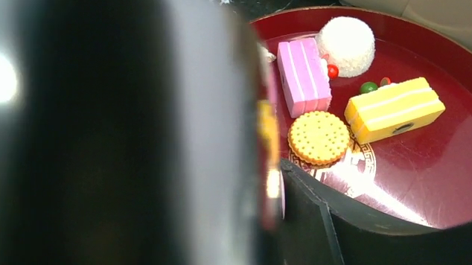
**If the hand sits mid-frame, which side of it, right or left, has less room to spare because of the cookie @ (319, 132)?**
right

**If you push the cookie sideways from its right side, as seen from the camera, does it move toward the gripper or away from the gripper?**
toward the gripper

